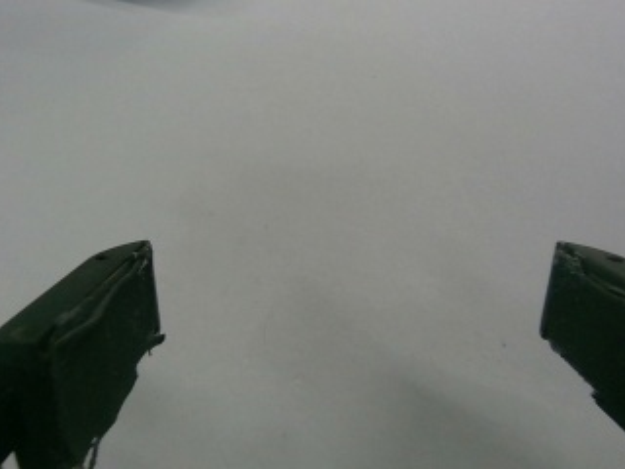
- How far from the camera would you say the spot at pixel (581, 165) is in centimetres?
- About 17 centimeters.
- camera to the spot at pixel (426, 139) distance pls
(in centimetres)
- Estimated at 18 centimeters.
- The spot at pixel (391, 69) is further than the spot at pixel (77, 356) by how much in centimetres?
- About 14 centimeters.
